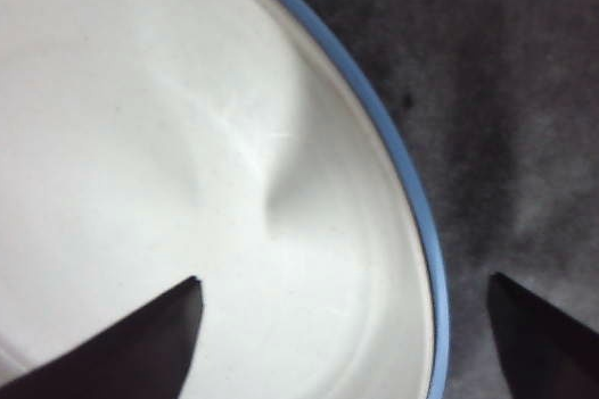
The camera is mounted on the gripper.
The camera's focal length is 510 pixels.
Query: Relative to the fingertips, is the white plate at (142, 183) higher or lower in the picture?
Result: higher
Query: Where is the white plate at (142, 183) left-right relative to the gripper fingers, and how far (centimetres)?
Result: left by 6.2 cm
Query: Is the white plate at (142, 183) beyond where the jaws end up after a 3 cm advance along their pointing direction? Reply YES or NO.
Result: YES
